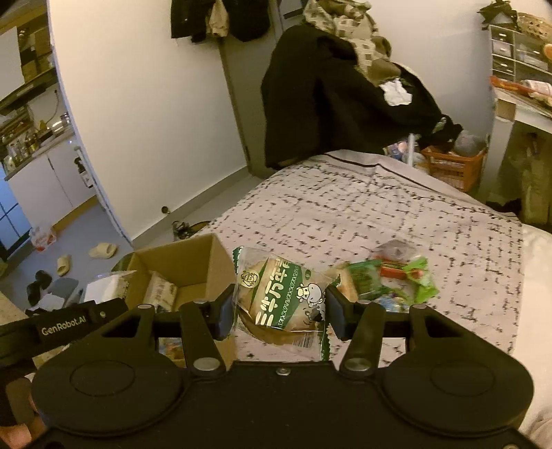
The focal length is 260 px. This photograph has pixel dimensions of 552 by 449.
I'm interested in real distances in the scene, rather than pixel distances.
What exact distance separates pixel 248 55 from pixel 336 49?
92.3cm

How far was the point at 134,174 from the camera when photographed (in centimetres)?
119.2

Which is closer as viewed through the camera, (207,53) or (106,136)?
(106,136)

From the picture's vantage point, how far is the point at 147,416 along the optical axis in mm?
35

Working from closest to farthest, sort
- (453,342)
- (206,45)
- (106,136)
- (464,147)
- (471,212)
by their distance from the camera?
(453,342)
(471,212)
(464,147)
(106,136)
(206,45)

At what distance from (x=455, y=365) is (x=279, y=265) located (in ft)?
0.321

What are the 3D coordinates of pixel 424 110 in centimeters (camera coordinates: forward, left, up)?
(58.2, -38.9, 32.4)

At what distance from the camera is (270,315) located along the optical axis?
11.5 centimetres

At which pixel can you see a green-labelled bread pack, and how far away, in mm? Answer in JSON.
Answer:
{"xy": [286, 301], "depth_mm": 121}

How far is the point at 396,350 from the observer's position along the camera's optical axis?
26.1cm

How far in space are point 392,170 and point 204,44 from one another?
1.340m

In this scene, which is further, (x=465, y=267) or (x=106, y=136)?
(x=106, y=136)

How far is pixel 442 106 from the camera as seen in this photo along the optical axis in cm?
71.2

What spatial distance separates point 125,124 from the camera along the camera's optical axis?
1060mm

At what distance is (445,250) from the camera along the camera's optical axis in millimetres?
356

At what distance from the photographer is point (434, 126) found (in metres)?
0.571

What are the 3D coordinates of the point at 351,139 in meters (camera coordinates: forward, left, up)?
(0.558, -0.157, 0.203)

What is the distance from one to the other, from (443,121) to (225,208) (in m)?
1.223
